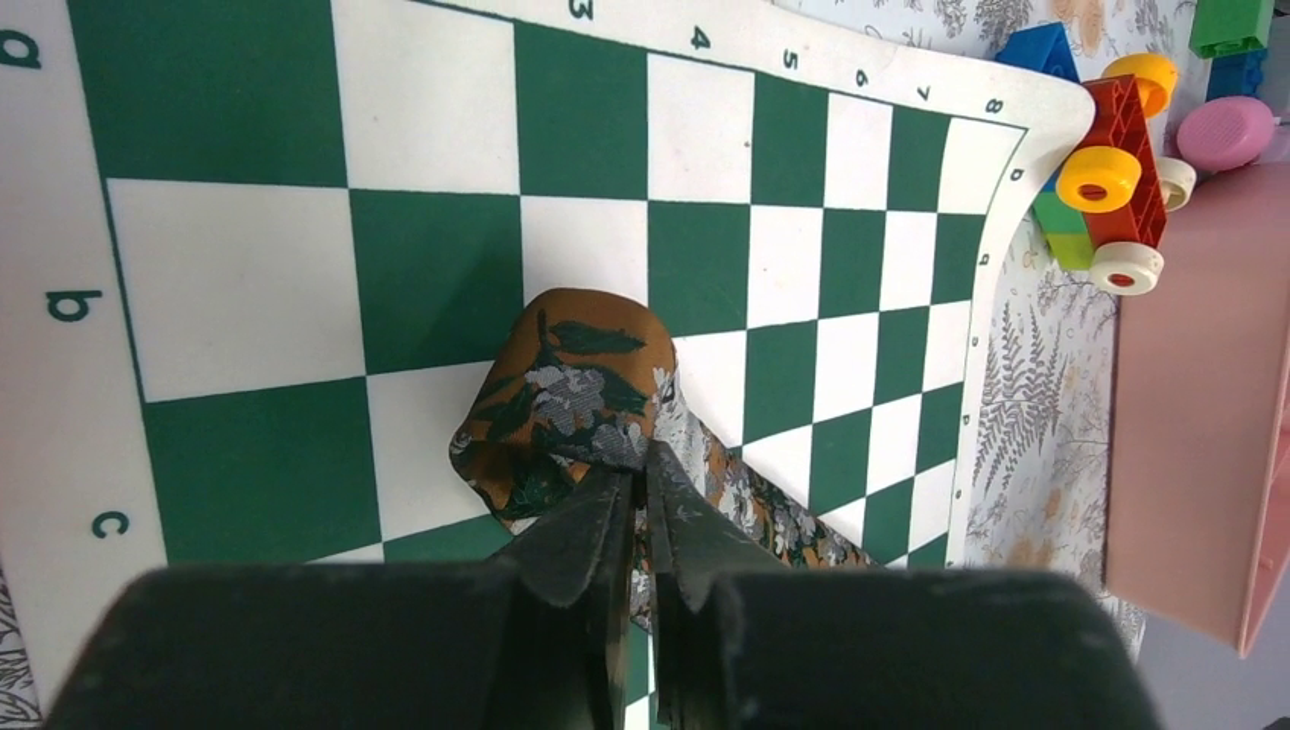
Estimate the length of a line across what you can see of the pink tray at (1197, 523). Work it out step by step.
Real size ~ 30.8 cm
Opposite edges: (1195, 628), (1211, 181)
Size in pixels = sqrt((1211 - 1195)**2 + (628 - 181)**2) = 447 px
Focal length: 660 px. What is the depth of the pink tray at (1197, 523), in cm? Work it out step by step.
Depth = focal length * real size / size in pixels = 660 * 30.8 / 447 = 45.5 cm
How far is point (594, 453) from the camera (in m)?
0.12
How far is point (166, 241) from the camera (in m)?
0.11
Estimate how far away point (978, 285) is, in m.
0.29
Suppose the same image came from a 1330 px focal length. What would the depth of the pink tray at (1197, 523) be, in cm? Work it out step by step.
Depth = focal length * real size / size in pixels = 1330 * 30.8 / 447 = 91.6 cm
